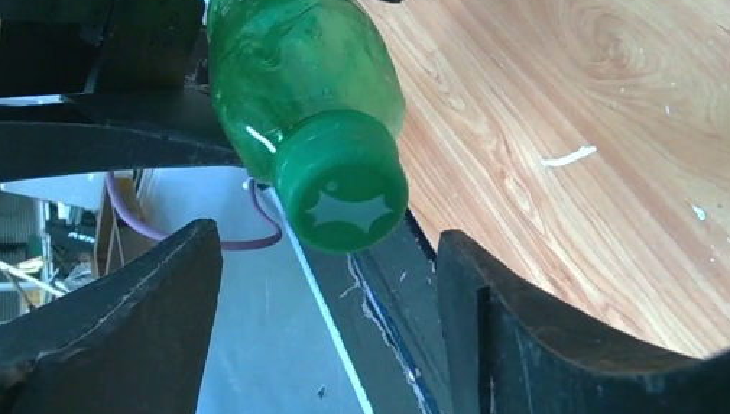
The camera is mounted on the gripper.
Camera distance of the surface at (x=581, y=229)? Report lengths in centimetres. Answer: 30.8 cm
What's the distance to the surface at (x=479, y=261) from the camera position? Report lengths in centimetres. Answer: 11.6 cm
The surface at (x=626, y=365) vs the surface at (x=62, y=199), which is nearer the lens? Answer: the surface at (x=626, y=365)
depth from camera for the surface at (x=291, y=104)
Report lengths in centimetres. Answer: 15.9 cm
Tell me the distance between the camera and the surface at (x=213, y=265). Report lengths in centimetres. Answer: 14.3 cm
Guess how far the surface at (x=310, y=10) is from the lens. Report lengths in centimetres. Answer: 17.4 cm
